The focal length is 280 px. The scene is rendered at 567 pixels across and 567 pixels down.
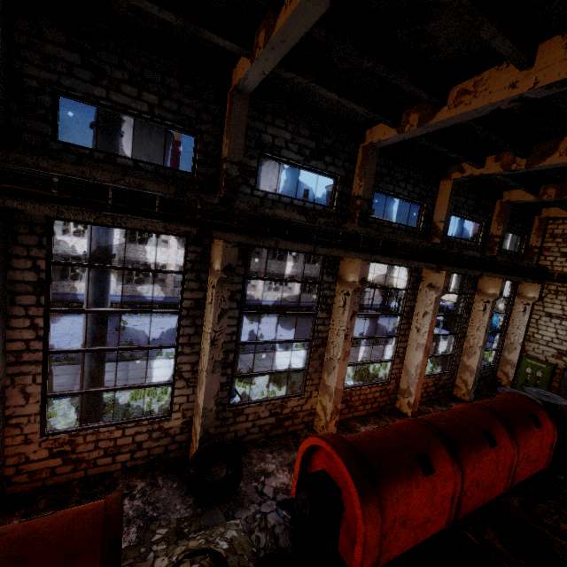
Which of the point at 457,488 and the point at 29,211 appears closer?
the point at 29,211

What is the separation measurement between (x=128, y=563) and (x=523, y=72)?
1233 centimetres

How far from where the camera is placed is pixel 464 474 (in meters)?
7.30

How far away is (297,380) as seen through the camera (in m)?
15.3

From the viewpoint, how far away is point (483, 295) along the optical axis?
14047mm

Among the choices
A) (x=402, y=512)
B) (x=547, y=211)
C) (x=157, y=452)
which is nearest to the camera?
(x=402, y=512)

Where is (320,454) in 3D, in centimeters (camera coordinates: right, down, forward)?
(91, 421, 700)

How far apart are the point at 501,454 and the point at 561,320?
438 inches

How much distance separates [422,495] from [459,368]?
10339 millimetres

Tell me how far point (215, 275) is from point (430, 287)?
9.01m

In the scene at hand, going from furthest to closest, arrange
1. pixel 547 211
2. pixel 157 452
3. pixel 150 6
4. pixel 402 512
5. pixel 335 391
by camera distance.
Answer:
pixel 547 211, pixel 335 391, pixel 157 452, pixel 402 512, pixel 150 6

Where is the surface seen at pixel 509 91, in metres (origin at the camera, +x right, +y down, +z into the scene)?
(4.55, -3.85, 5.70)

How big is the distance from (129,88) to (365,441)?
32.0 ft

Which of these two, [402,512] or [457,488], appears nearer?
[402,512]

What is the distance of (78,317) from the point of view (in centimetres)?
2023

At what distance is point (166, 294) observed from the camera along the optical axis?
84.3 feet

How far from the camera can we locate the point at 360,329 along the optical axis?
2828 centimetres

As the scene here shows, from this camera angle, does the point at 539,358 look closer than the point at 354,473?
No

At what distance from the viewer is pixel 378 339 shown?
23984mm

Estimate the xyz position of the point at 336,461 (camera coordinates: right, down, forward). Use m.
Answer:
(1.21, 4.08, 6.51)

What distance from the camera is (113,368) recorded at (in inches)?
542

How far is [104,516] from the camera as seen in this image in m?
4.21

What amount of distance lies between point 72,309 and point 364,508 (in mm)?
7461
